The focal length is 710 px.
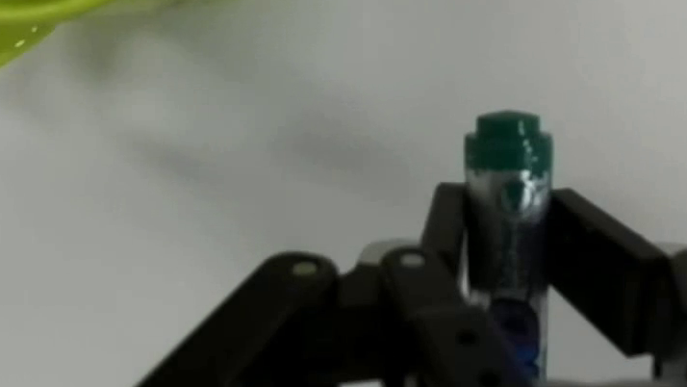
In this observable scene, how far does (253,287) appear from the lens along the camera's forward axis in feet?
0.393

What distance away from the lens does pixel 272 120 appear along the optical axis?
0.743 feet

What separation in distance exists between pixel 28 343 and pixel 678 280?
0.224 m

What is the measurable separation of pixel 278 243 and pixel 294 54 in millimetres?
63

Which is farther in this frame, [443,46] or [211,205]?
[211,205]

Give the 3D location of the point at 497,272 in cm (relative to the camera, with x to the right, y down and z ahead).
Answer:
(3.4, 1.7, 15.5)

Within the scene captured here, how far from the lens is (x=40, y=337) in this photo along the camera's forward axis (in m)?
0.259

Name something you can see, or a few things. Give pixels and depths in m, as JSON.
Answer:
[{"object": "pen", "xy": [510, 241], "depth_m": 0.154}]

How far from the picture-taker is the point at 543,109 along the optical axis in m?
0.217

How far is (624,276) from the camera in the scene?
0.126m

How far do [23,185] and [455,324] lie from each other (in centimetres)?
18.8

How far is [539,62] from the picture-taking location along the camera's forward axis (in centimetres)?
21.2

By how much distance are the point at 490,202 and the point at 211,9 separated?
0.371 feet

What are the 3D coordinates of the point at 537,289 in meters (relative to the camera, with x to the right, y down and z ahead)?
(0.043, 0.021, 0.156)

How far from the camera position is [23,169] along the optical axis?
0.240 metres

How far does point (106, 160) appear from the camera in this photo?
0.236 metres

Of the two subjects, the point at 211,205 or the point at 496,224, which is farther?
the point at 211,205

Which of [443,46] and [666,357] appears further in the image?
[443,46]
